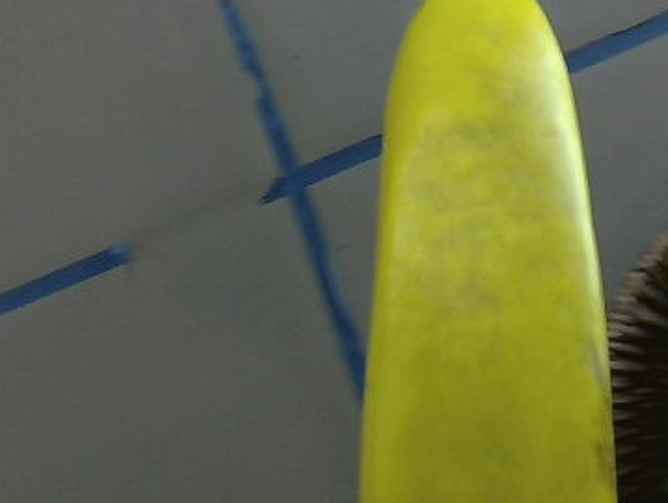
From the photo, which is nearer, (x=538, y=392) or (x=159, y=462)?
(x=538, y=392)

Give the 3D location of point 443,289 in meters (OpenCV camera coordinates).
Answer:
(0.017, 0.006, 0.132)

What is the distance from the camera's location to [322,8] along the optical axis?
0.411m

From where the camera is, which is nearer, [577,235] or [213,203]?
[577,235]

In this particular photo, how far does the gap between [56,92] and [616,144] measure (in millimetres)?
279

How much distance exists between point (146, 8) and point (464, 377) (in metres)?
0.362

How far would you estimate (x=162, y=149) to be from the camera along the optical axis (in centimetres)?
42.5

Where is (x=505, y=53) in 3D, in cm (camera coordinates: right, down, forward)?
(3.1, -3.6, 15.1)

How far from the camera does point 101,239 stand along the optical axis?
42.8 centimetres

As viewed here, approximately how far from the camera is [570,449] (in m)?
0.123

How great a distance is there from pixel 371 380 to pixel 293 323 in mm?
258

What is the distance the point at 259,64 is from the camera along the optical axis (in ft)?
1.368

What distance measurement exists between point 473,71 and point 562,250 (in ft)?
0.123

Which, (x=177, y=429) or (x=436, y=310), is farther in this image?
(x=177, y=429)

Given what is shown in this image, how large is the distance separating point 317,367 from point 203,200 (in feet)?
0.319

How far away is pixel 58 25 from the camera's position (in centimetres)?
45.2

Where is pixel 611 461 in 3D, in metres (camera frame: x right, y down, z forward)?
(0.041, 0.031, 0.127)

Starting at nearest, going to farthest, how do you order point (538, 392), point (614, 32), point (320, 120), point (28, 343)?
point (538, 392), point (614, 32), point (320, 120), point (28, 343)

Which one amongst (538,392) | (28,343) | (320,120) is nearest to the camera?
(538,392)

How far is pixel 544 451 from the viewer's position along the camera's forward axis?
0.401 ft

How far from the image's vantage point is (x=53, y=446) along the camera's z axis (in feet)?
1.380

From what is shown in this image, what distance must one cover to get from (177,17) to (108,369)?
0.575 feet

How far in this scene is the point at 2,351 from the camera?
435 millimetres
